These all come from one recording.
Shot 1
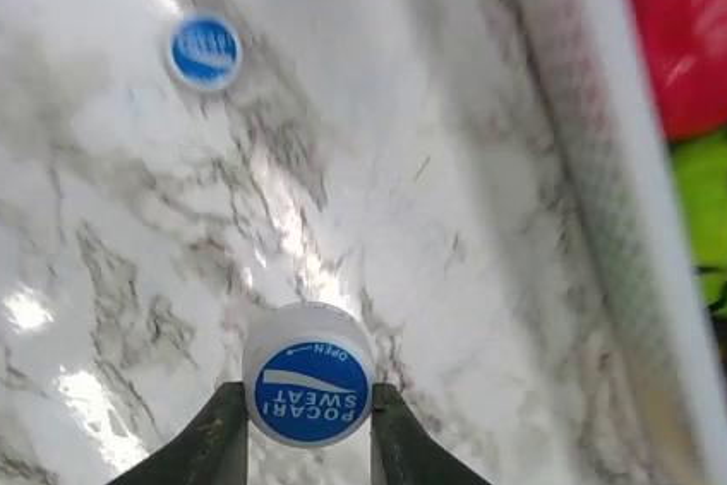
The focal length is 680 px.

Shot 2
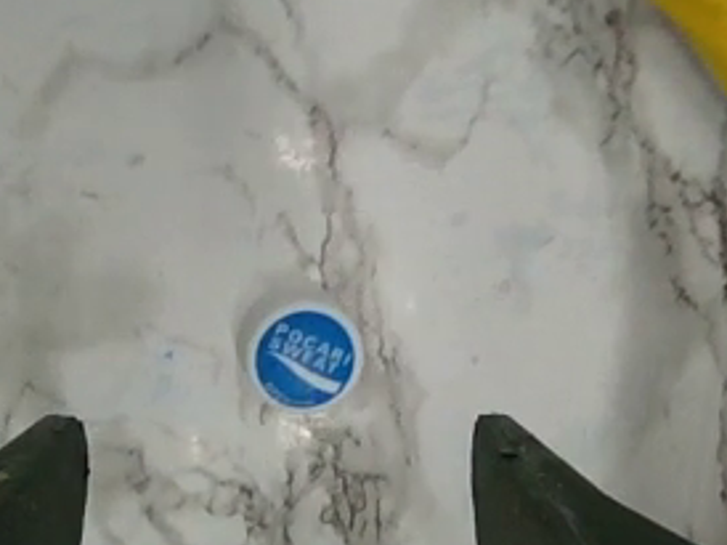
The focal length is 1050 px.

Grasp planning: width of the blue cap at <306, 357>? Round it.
3 cm.
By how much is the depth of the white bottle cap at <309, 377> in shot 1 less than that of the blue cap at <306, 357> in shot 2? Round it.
11 cm.
